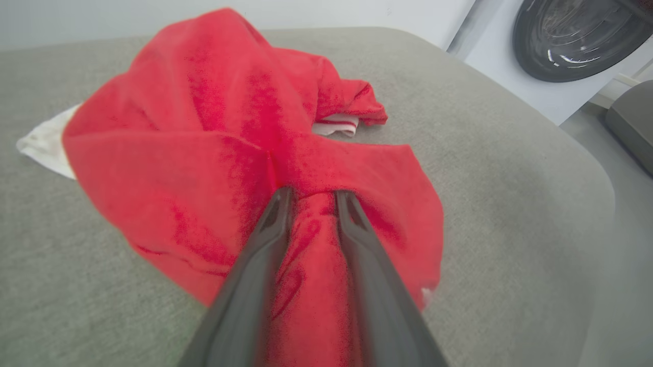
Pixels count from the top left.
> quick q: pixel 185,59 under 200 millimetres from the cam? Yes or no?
yes
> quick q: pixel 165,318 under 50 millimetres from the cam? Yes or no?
no
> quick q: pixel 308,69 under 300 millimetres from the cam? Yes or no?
yes
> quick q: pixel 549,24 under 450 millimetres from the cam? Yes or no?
no
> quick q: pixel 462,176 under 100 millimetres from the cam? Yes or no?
no
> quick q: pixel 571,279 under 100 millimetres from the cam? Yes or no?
no
